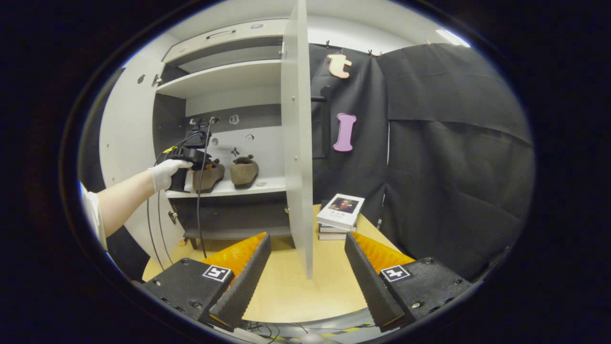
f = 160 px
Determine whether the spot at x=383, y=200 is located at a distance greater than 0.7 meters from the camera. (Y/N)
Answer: Y
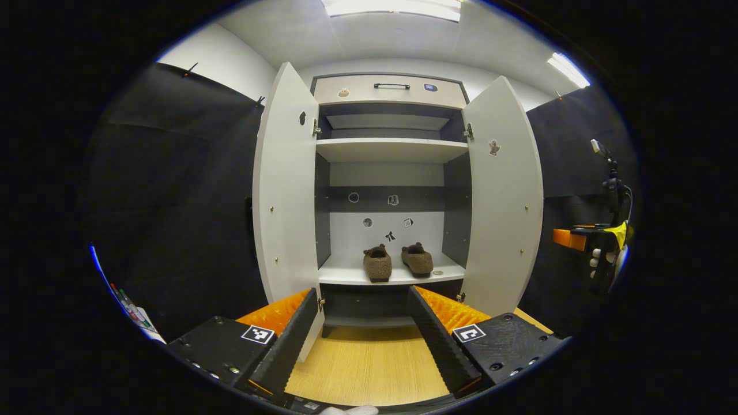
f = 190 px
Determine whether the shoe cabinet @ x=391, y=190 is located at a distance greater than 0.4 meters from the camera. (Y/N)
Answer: Y
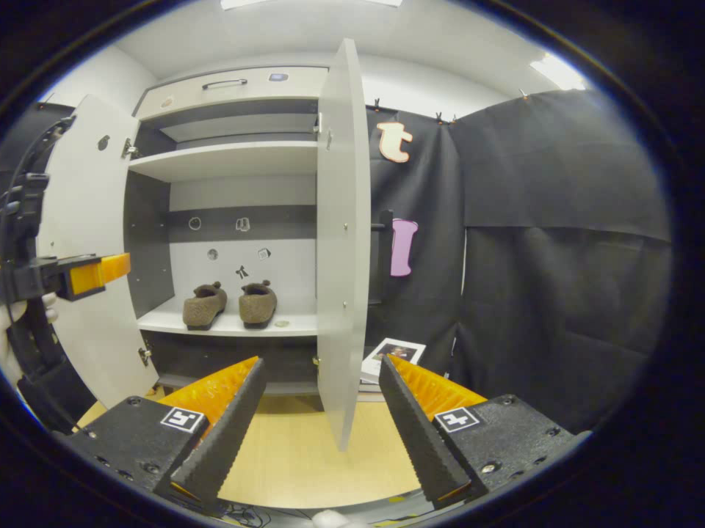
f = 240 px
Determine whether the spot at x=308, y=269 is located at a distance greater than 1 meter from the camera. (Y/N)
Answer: N
